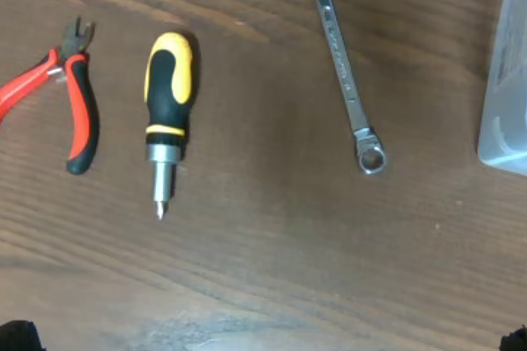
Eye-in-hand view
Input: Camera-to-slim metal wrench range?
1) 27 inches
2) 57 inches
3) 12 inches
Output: 3)
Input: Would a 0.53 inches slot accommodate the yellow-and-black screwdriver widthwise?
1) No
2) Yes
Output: 1)
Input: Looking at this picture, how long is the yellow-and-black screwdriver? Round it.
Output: 4 inches.
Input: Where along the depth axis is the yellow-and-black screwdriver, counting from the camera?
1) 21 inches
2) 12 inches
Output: 2)
